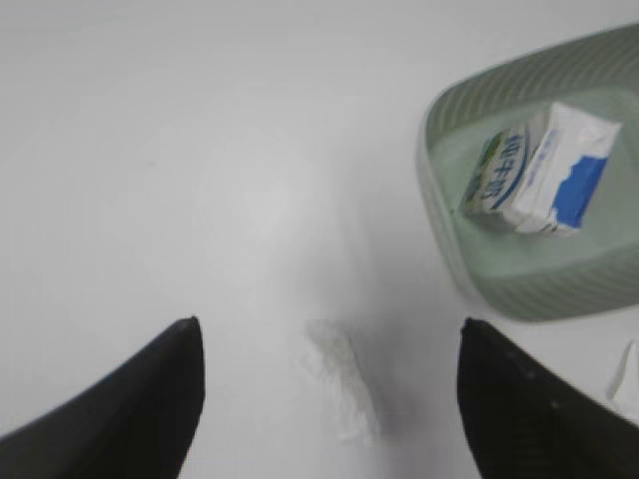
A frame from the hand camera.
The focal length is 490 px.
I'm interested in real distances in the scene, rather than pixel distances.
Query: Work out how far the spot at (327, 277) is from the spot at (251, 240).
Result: 6.5 cm
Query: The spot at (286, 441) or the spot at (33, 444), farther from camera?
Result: The spot at (286, 441)
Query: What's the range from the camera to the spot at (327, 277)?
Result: 36.9 cm
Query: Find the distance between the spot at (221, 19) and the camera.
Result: 37.8 cm
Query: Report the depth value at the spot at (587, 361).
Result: 36.1 cm
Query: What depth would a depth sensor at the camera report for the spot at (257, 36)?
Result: 37.7 cm
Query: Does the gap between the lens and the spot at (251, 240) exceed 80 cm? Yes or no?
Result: No
